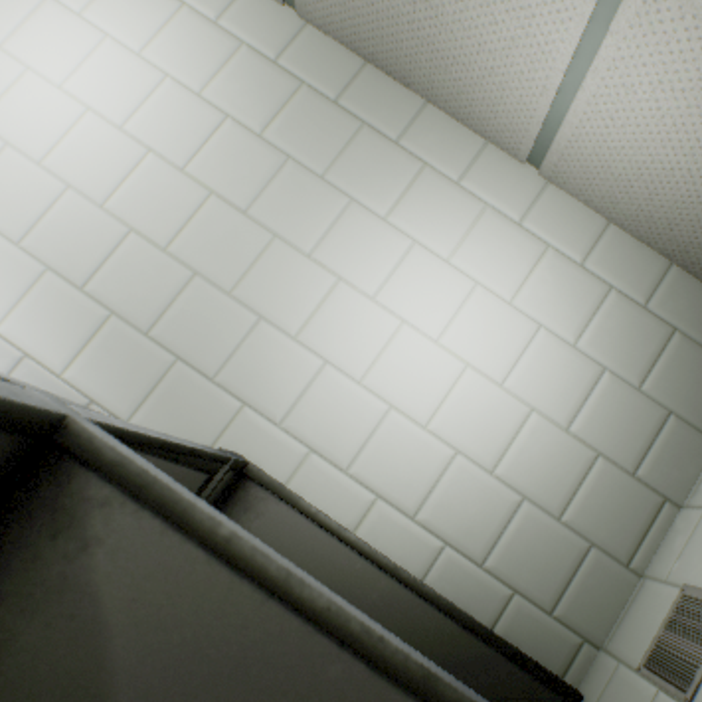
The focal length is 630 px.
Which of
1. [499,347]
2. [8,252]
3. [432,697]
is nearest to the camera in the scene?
[432,697]

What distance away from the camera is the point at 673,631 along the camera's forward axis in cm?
146

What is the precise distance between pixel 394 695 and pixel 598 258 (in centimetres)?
171

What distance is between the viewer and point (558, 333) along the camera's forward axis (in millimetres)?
1995

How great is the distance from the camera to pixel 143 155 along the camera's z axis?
2195mm

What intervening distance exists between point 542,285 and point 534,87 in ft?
1.95

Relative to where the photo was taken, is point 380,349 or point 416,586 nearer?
point 416,586

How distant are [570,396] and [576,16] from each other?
1056 mm

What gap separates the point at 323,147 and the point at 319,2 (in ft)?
1.48

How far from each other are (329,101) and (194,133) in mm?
458

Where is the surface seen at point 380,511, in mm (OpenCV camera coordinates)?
(99, 489, 1896)

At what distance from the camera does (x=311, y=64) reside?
2.25m

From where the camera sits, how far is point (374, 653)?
27.7 inches

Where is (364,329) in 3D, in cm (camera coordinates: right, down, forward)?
(6, -6, 203)

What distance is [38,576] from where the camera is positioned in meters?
0.75

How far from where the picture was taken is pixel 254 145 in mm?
2188

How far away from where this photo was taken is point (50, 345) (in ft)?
6.76

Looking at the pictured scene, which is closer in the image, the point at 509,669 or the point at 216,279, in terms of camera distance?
the point at 509,669

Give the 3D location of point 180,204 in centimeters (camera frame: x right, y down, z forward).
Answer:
(-53, -47, 215)

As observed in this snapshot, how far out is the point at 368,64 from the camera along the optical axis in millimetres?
2243

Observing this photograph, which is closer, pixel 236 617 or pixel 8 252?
pixel 236 617

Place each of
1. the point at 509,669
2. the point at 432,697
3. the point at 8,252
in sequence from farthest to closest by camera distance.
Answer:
the point at 8,252, the point at 509,669, the point at 432,697

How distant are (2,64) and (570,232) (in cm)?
196
